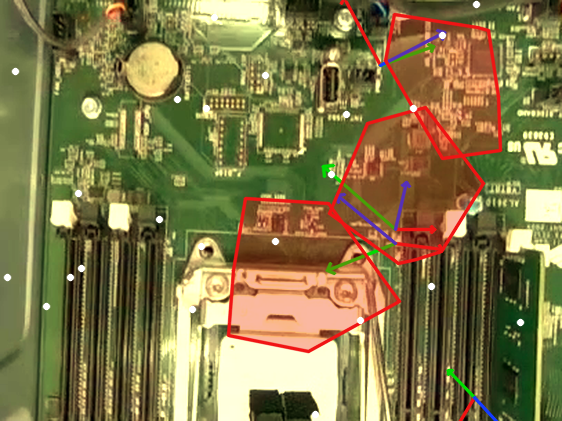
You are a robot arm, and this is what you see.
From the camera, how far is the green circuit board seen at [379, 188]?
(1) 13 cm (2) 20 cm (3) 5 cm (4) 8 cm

2

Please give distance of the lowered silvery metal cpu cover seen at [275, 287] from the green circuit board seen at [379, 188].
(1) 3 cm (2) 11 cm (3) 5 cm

3

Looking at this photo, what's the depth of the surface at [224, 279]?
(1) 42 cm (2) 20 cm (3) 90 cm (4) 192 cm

2

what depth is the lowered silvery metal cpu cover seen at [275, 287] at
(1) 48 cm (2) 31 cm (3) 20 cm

3

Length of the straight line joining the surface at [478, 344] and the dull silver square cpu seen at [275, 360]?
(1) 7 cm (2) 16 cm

1

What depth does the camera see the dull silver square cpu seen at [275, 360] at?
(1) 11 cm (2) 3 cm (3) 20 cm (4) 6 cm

3

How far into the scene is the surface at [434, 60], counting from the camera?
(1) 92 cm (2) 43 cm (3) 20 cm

3

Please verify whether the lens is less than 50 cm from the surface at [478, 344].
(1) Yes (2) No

1

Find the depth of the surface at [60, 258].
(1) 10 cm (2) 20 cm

2

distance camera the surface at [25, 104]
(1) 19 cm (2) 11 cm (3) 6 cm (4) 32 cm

1

